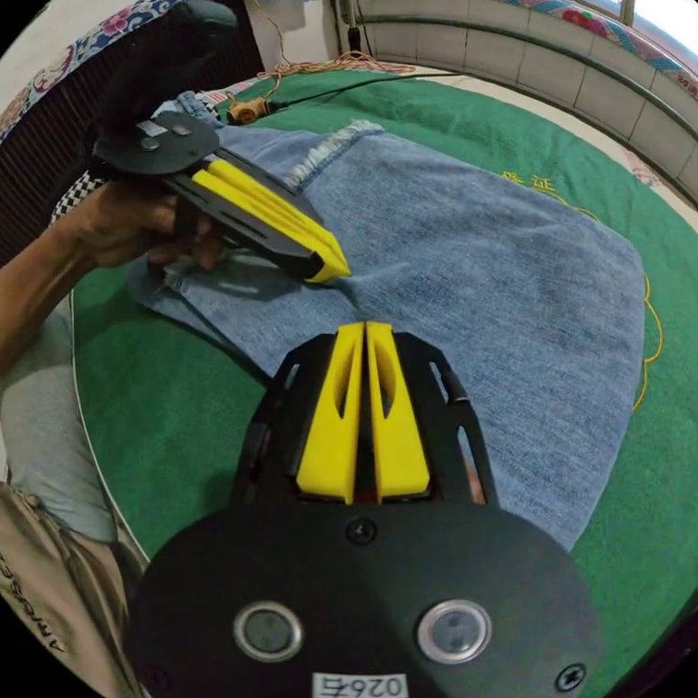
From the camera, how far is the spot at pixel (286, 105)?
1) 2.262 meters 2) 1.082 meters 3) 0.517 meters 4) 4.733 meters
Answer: 3)
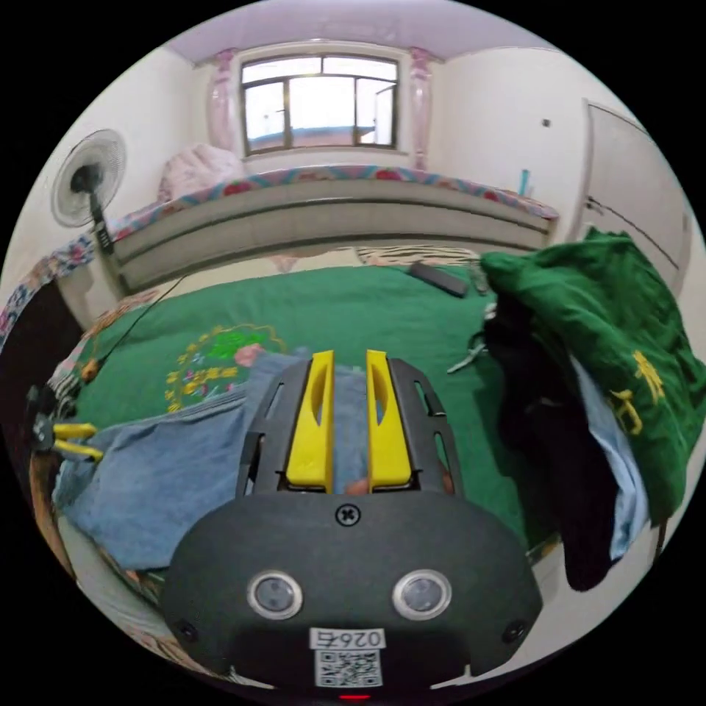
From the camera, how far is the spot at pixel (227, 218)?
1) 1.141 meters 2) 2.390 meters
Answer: 1)
